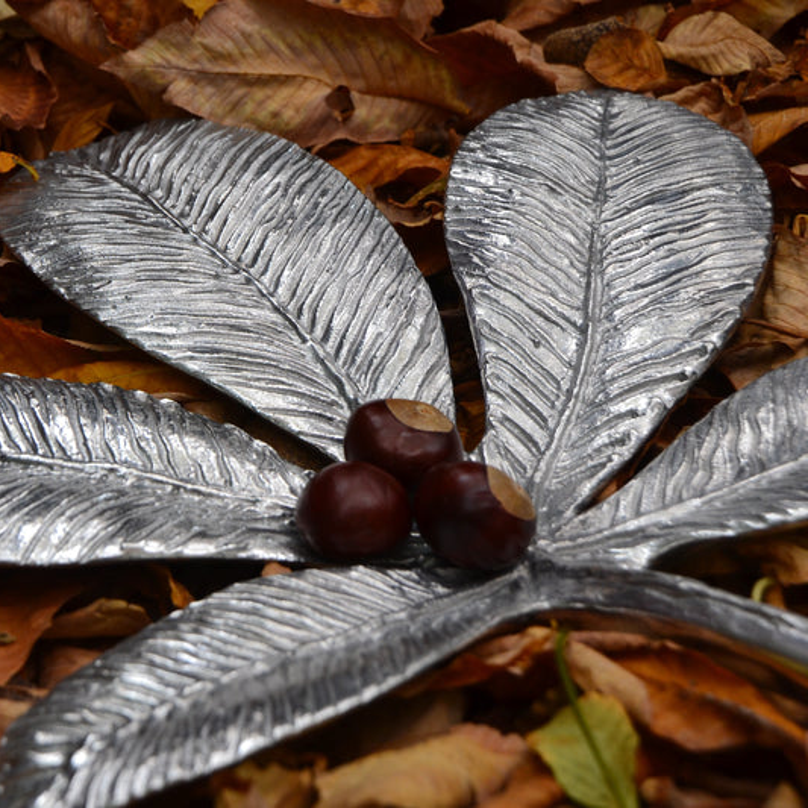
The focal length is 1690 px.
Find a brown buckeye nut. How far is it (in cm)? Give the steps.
Pixel: (402, 438)
Opposite edges: (346, 431), (461, 446)
Apparent span = √((461 - 346)² + (446 - 431)²) = 116 px
Physical span ≈ 2.9 cm
Depth = focal length · physical span / apparent span = 1690 · 2.9 / 116 = 42.2 cm
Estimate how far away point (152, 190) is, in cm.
52.7
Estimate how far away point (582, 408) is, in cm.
45.4
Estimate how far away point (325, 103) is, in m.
0.575
